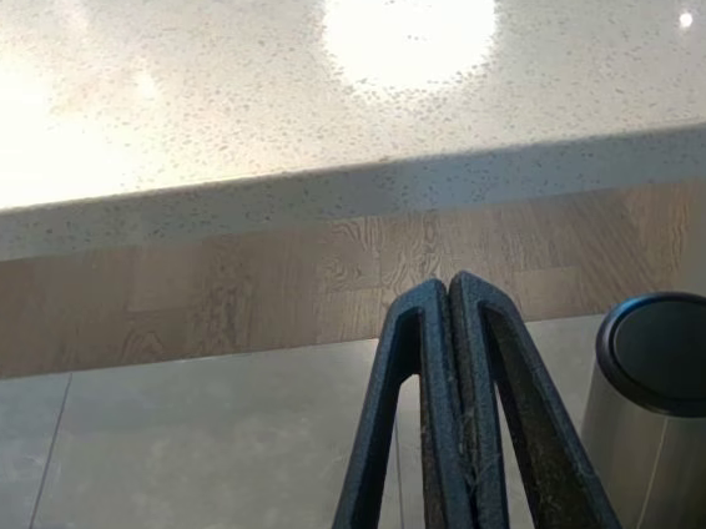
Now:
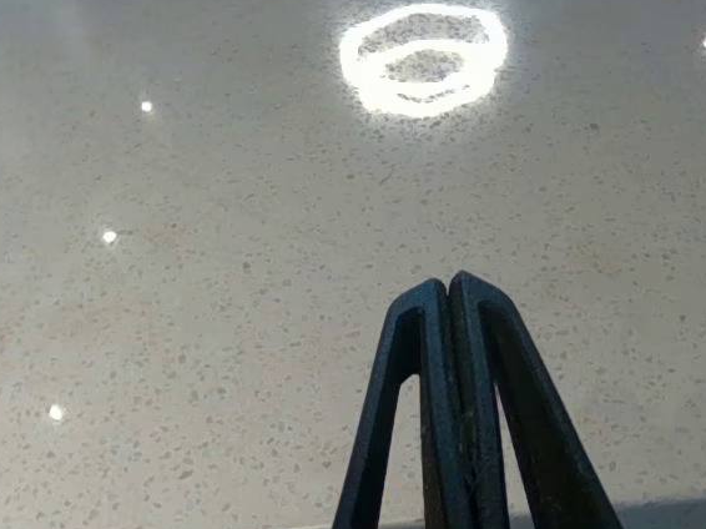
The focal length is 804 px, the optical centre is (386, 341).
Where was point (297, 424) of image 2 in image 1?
[300, 120]
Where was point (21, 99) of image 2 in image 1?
out of view
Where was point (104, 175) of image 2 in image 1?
out of view
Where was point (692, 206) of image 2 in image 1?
out of view
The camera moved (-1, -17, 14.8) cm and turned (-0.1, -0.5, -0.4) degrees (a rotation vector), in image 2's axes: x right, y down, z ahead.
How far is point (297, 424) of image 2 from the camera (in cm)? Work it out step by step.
In image 1: (300, 120)
Lens distortion: small
Without the rotation = (300, 120) rotated by (0.1, 0.5, 0.4) degrees = (309, 118)
Disparity in y = 118 - 424 = -306 px
Pixels from centre = 118 - 341 = -223 px
Depth = (focal length × move down - pixels from centre × move ahead) / disparity = (804 × (-17) - (-223) × 14.8) / (-306) = (-13668 - (-3300.4)) / (-306) = -10367.6 / (-306) = 33.9 cm
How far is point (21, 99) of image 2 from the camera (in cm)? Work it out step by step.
In image 1: out of view, so can't triangulate
Estimated depth ≈ 53.4 cm
